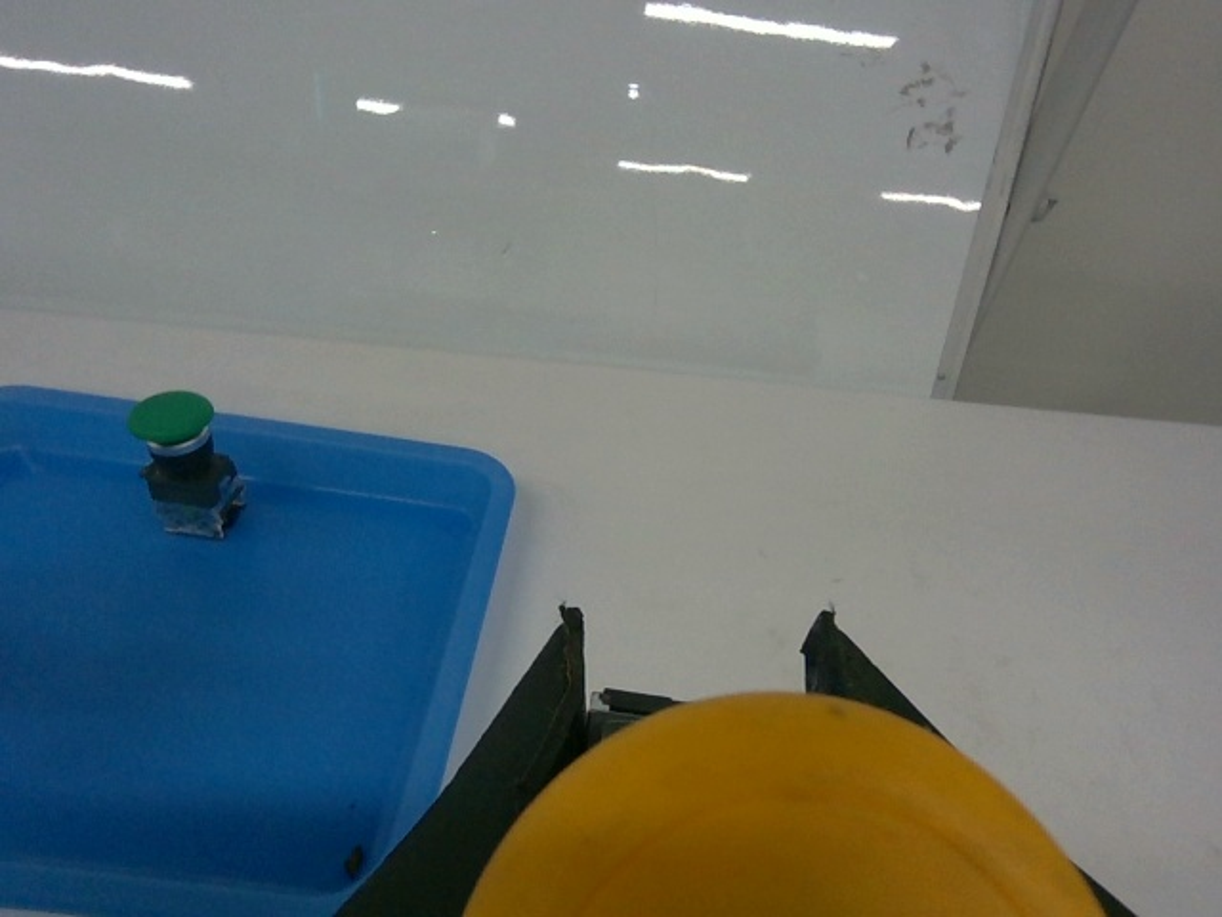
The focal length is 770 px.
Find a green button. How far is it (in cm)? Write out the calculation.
Pixel: (167, 419)
Endpoints: (128, 418), (210, 418)
Apparent span = 210 - 128 = 82 px
Physical span ≈ 3.7 cm
Distance from the camera = focal length * physical span / apparent span = 770 * 3.7 / 82 = 34.7 cm
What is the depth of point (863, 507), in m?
0.510
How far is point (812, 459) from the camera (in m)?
0.541
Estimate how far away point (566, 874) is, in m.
0.066
